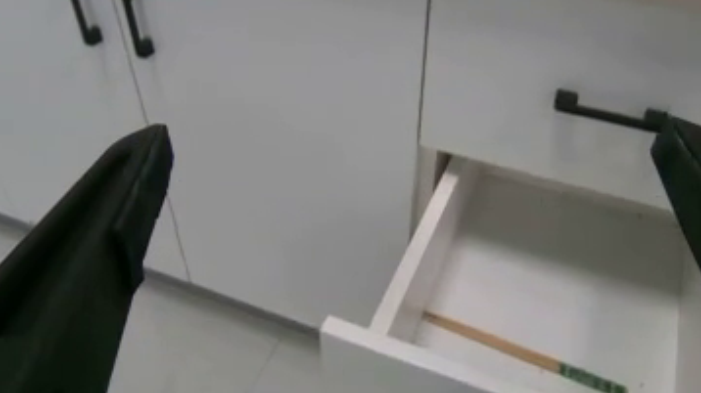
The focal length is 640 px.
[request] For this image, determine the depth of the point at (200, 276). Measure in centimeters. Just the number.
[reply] 107.9
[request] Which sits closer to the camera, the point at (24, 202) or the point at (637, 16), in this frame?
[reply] point at (637, 16)
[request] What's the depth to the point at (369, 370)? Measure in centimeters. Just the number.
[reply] 54.7
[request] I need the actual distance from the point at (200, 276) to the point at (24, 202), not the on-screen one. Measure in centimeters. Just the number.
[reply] 35.7
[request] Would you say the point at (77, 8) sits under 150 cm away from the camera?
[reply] Yes
